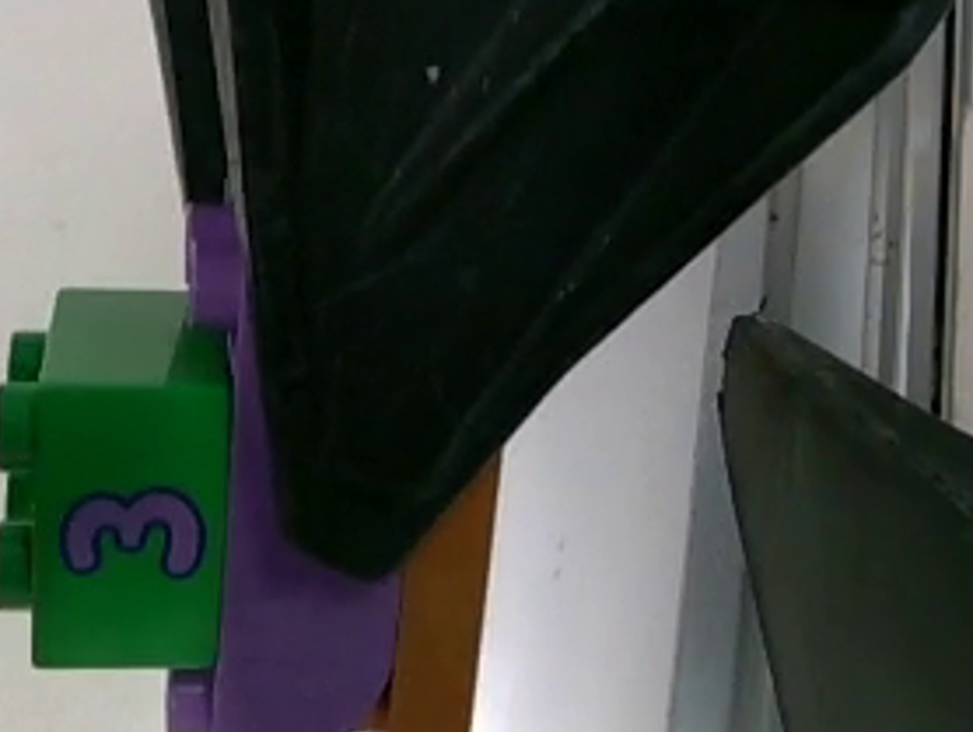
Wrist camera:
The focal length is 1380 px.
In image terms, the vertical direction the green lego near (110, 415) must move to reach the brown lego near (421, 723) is down.
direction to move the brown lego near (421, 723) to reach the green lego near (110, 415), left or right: left
